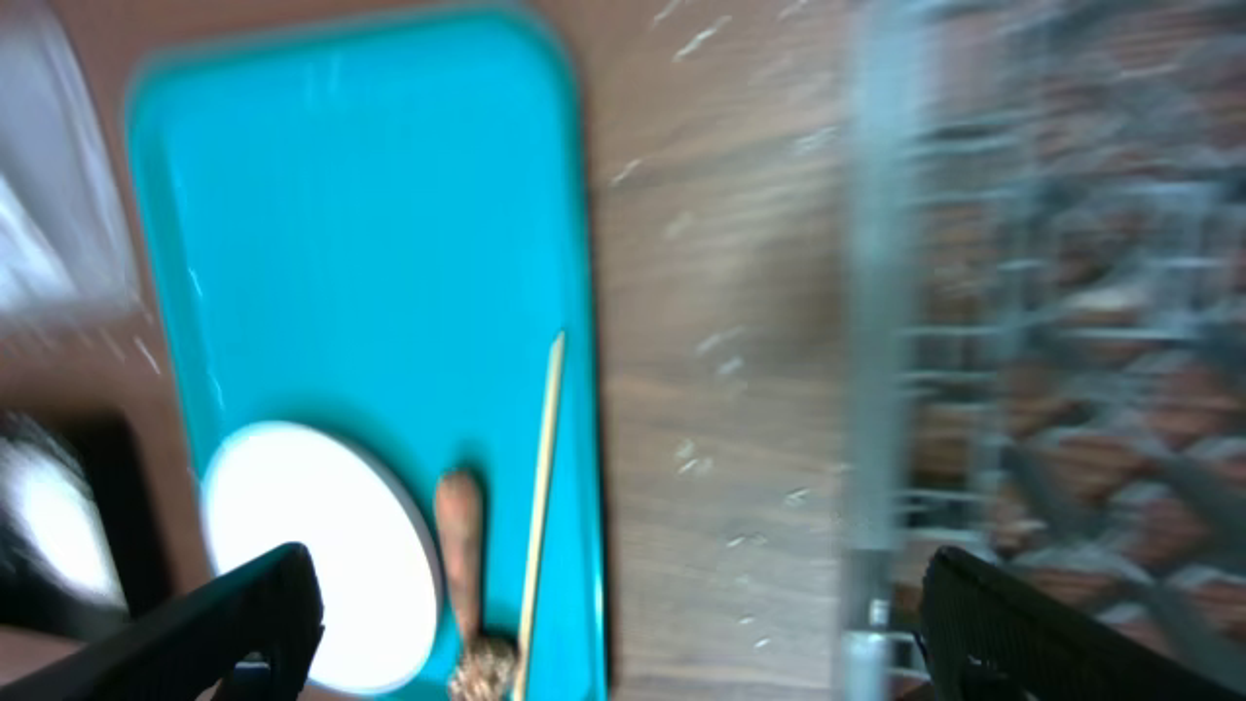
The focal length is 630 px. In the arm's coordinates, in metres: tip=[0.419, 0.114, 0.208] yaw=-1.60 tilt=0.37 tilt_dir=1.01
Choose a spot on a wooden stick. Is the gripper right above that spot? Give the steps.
Wooden stick: at (559, 341)
Spot straight below the gripper: (768, 321)
Gap right in the picture: about -0.103 m
Gap up in the picture: about -0.018 m
Picture right, in the arm's axes = (cos(yaw), sin(yaw)) = (cos(-1.60), sin(-1.60)) = (-0.029, -1.000)
Picture up, in the arm's axes = (-sin(yaw), cos(yaw)) = (1.000, -0.029)
Move = gap right * picture right + gap up * picture up = -0.103 * (-0.029, -1.000) + (-0.018) * (1.000, -0.029) = (-0.015, 0.104) m
Goal = tip + move = (0.419, 0.114) + (-0.015, 0.104) = (0.404, 0.218) m
Distance to move = sqrt((-0.015)^2 + 0.104^2) = 0.105 m
Lined up (within 0.02 m)? 0.105 >= 0.02, so no
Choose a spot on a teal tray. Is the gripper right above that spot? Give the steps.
Teal tray: at (357, 148)
Spot straight below the gripper: (768, 321)
Gap right in the picture: about -0.223 m
Gap up in the picture: about 0.080 m
Picture right, in the arm's axes = (cos(yaw), sin(yaw)) = (cos(-1.60), sin(-1.60)) = (-0.029, -1.000)
Picture up, in the arm's axes = (-sin(yaw), cos(yaw)) = (1.000, -0.029)
Move = gap right * picture right + gap up * picture up = -0.223 * (-0.029, -1.000) + 0.080 * (1.000, -0.029) = (0.086, 0.221) m
Goal = tip + move = (0.419, 0.114) + (0.086, 0.221) = (0.505, 0.335) m
Distance to move = sqrt(0.086^2 + 0.221^2) = 0.237 m
Lined up (within 0.02 m)? 0.237 >= 0.02, so no
